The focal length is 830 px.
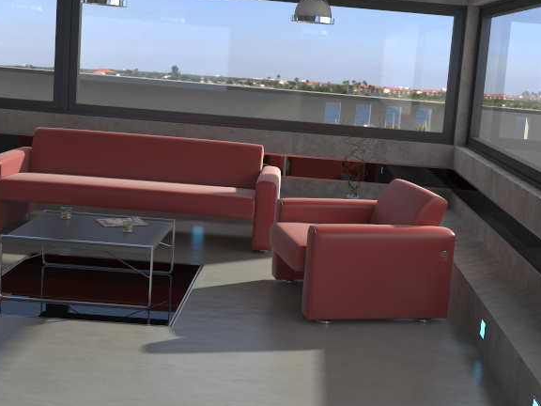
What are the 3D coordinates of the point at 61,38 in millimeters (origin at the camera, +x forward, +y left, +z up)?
(8974, 2209, 1751)

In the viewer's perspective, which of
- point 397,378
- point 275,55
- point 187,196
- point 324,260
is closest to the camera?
point 397,378

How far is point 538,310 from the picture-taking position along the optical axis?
524 centimetres

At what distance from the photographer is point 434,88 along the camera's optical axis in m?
8.92

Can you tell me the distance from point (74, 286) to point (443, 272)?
266cm

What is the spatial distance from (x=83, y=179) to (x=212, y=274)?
176 centimetres

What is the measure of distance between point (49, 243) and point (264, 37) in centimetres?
407

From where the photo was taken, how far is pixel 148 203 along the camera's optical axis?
24.3 feet

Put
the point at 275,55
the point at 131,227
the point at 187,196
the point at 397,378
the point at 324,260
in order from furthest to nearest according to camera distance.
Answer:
the point at 275,55 → the point at 187,196 → the point at 131,227 → the point at 324,260 → the point at 397,378

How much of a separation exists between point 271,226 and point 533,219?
1948 millimetres

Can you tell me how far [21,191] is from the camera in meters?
7.43

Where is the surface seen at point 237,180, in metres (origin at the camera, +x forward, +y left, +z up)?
(8.15, 0.32, 0.22)

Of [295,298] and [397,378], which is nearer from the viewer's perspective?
[397,378]

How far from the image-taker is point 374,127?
9009 mm

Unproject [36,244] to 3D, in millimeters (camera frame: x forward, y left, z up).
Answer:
(5703, 1556, -276)

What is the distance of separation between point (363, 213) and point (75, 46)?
407 centimetres

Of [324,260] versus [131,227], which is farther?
[131,227]

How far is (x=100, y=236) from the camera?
594 cm

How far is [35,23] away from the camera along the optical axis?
355 inches

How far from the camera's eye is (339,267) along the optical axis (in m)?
5.57

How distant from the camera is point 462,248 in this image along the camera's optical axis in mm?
6906

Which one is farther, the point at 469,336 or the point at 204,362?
the point at 469,336

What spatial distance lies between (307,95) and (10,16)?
326 cm
